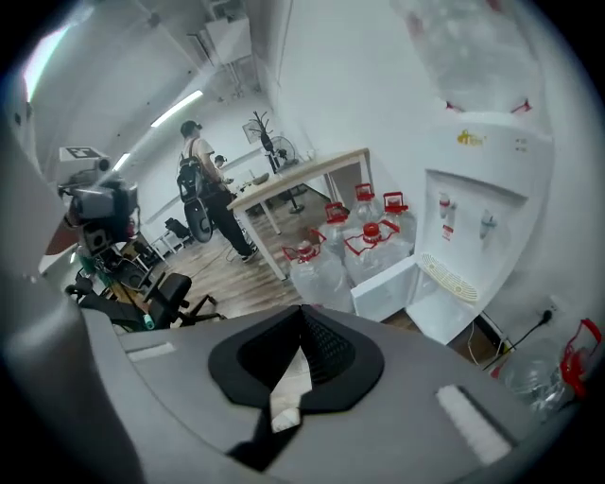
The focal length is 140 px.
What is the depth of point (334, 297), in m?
0.611
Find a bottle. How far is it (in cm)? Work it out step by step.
Location: (318, 274)
Opposite edges: (294, 286), (345, 271)
Size in the image = sqrt((345 - 294)**2 + (286 - 271)**2) = 53 px
Physical size ~ 24.4 cm
Depth = focal length * physical size / size in the image = 140 * 24.4 / 53 = 64.5 cm
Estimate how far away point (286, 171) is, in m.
0.969
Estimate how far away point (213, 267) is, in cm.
194.8
